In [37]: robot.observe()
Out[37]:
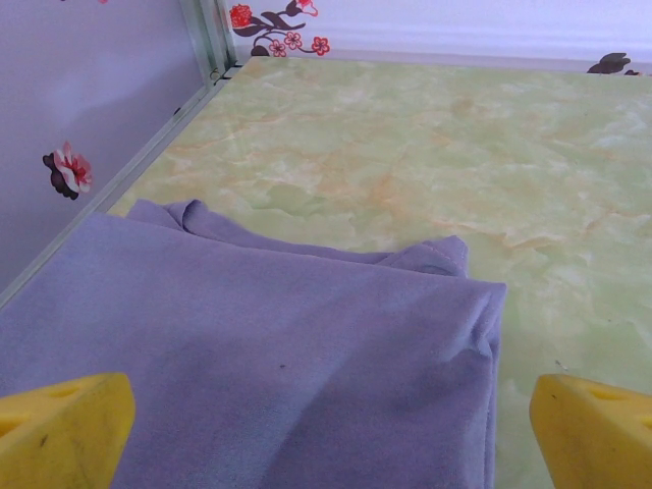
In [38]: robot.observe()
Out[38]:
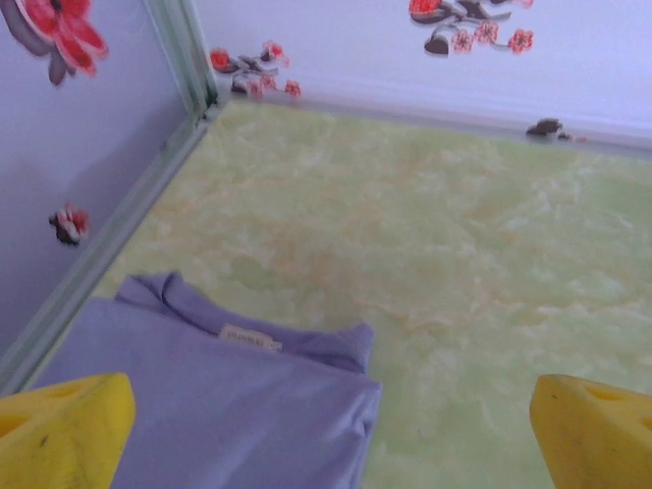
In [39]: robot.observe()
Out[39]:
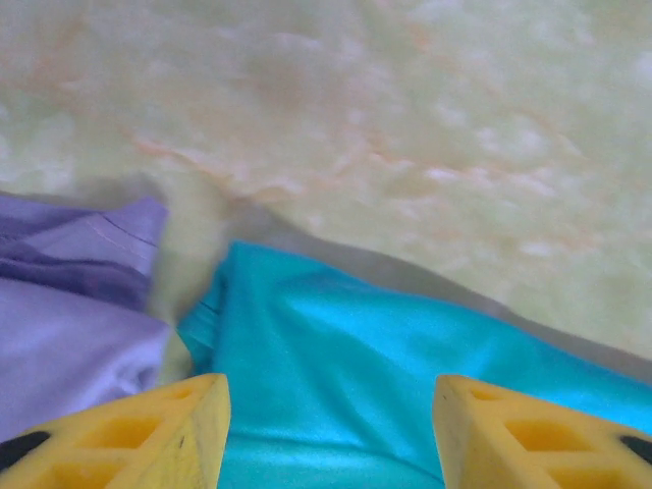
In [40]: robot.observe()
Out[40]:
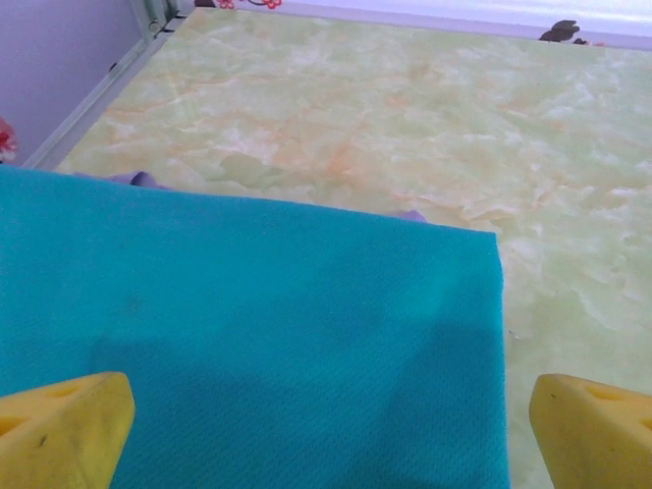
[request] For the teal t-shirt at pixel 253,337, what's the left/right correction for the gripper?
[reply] left by 24 millimeters
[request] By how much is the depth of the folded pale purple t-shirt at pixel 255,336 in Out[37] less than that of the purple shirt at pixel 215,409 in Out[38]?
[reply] 76 millimeters
